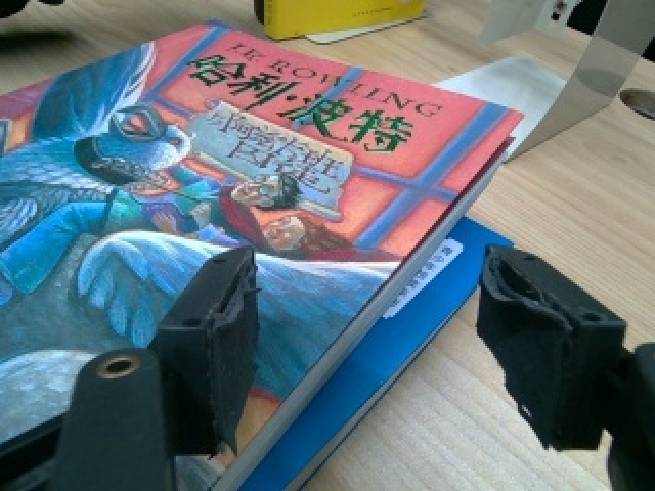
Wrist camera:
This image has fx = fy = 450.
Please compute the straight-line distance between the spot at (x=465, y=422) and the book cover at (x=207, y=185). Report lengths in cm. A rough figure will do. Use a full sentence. The vector from the spot at (x=465, y=422) to the book cover at (x=207, y=185) has a length of 12 centimetres.
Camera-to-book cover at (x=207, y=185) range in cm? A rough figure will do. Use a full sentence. The book cover at (x=207, y=185) has a depth from the camera of 15 centimetres.
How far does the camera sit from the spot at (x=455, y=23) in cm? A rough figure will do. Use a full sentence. From where the picture was taken, the spot at (x=455, y=23) is about 40 centimetres away.
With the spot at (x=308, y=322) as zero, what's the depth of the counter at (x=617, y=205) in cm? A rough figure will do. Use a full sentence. How much farther the counter at (x=617, y=205) is than the spot at (x=308, y=322) from the camera: 13 centimetres.
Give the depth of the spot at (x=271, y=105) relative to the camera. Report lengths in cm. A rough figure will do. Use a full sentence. The picture puts the spot at (x=271, y=105) at a depth of 18 centimetres.
